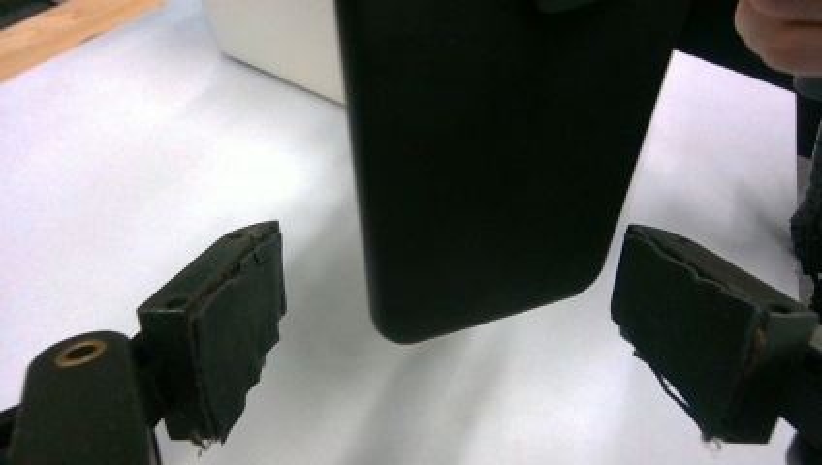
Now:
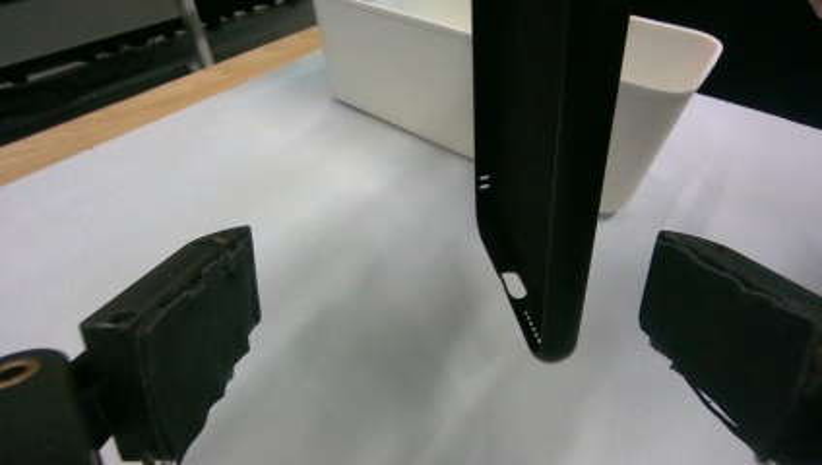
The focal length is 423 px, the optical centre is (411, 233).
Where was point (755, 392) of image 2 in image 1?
on the gripper
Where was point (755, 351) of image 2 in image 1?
on the gripper
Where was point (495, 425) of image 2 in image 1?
[443, 434]
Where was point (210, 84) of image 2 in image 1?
[56, 33]
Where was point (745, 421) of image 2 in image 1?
on the gripper
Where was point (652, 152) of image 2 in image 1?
hidden
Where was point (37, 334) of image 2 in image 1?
out of view
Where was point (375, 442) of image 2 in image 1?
out of view
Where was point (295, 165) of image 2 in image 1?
[186, 146]
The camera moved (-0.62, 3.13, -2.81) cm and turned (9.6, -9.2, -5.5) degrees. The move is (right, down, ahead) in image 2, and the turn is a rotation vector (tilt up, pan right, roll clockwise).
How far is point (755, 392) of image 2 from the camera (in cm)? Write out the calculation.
Match in image 1: it moves with the camera, so can't triangulate
Depth by eye ≈ 6.7 cm
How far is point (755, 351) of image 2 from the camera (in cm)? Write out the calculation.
Match in image 1: it moves with the camera, so can't triangulate
Depth by eye ≈ 6.7 cm
